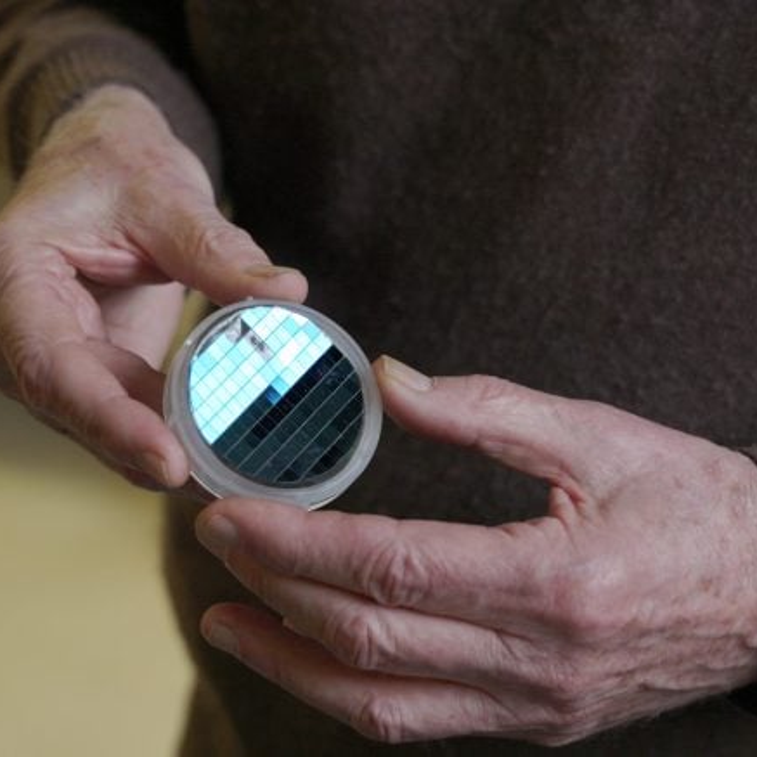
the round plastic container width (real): 0.060 meters
